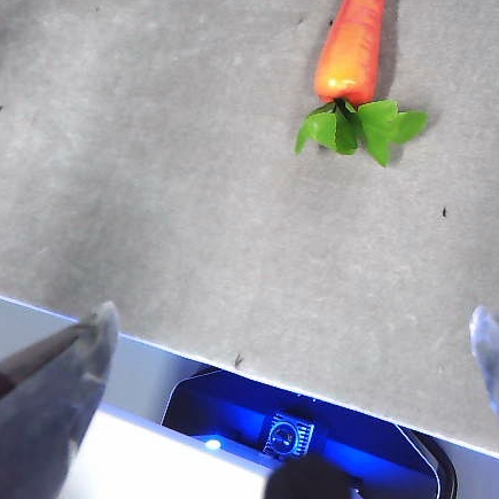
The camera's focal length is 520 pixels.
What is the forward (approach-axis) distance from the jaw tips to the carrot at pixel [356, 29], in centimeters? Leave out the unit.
24.1
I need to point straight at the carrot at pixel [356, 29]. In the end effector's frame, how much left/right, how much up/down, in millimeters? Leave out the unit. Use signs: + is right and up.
37, 68
